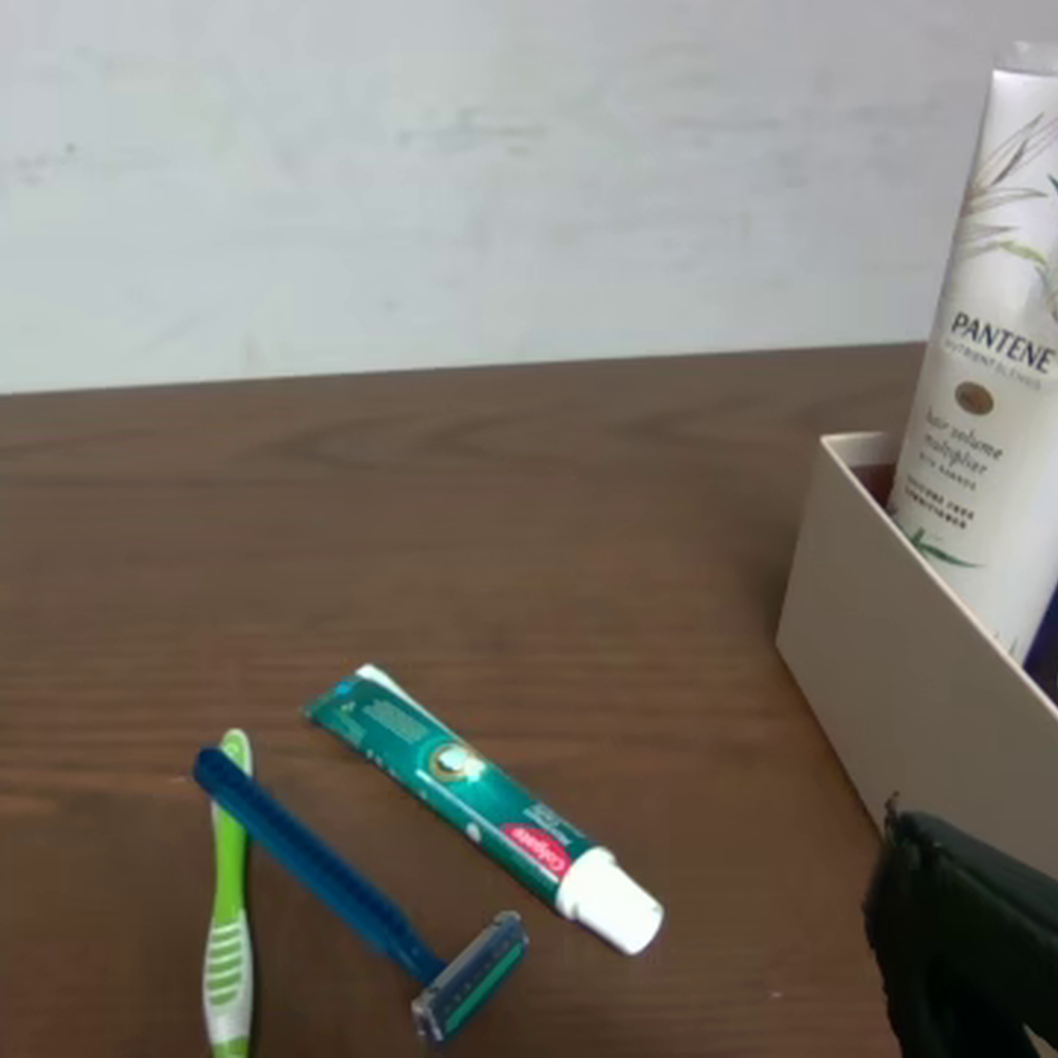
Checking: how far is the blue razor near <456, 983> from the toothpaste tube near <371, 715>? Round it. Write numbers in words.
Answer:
four inches
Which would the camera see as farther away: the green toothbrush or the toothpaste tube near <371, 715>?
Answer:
the toothpaste tube
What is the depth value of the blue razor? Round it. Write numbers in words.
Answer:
ten inches
